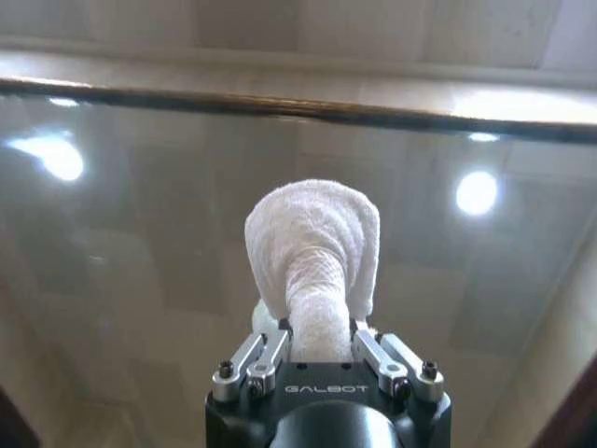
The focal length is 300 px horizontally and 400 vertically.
The spot at pixel (336, 58) or the spot at pixel (195, 236), farther from camera? Answer in a sentence. -> The spot at pixel (195, 236) is the more distant one.
How far away from the viewer does the spot at pixel (57, 413) sit? Answer in a sentence. -> I'd estimate 61.1 in.
Looking at this photo, what's the depth of the spot at pixel (51, 170)? Answer in a sentence. -> The depth is 40.7 in.
please estimate depth for the spot at pixel (23, 177)
Tell me briefly. -> Roughly 41.6 in from the viewpoint.
